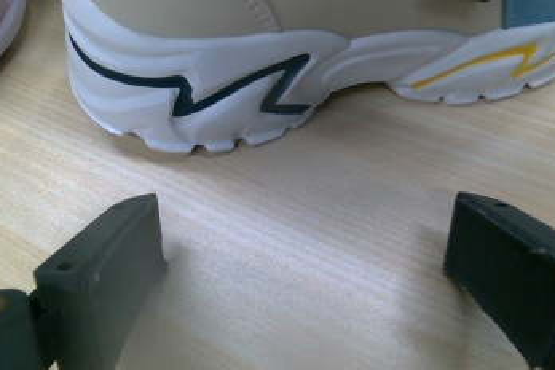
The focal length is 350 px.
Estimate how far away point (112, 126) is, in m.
0.11
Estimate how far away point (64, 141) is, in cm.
12.2
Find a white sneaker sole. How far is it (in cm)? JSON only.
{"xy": [208, 91], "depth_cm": 10.0}
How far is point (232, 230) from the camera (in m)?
0.11
